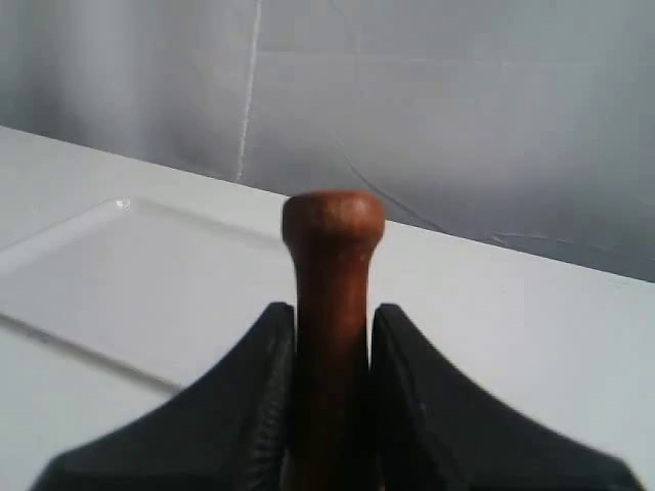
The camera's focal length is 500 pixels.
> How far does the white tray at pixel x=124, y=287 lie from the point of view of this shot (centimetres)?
40.8cm.
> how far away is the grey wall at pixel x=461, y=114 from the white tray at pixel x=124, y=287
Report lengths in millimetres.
410mm.
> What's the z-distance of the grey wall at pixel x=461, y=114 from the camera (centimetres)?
59.0cm.
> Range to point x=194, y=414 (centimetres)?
7.1cm.
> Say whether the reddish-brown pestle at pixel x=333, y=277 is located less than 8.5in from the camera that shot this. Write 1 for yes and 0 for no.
1
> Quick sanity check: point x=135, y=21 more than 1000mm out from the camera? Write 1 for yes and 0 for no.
0
